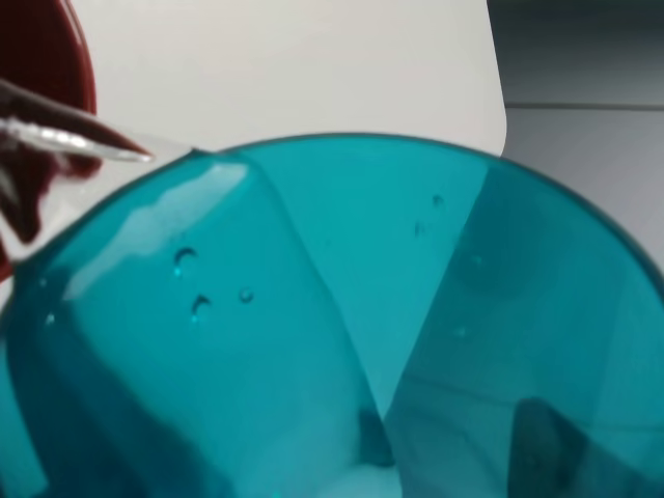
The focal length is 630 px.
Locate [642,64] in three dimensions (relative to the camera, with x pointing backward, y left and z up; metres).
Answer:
(-0.658, -0.318, 0.192)

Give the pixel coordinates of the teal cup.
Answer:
(342, 332)

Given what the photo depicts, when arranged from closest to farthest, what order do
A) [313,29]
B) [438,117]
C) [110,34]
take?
[110,34] < [313,29] < [438,117]

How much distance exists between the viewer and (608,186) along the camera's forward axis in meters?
0.663

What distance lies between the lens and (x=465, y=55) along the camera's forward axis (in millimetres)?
477

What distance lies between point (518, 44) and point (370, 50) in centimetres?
39.7

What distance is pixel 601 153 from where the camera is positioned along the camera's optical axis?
669 millimetres

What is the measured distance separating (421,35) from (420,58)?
0.014m

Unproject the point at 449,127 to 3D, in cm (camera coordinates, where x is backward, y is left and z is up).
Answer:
(-47.6, -8.7, 9.3)

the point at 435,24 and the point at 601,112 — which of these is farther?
the point at 601,112

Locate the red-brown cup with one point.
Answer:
(47, 73)

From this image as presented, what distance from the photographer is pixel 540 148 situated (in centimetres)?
69.9

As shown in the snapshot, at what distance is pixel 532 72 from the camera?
70.4 centimetres

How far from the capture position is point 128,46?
246 mm

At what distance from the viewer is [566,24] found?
69.2cm

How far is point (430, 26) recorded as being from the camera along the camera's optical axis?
0.430m

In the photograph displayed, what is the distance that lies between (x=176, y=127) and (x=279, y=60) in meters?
0.075
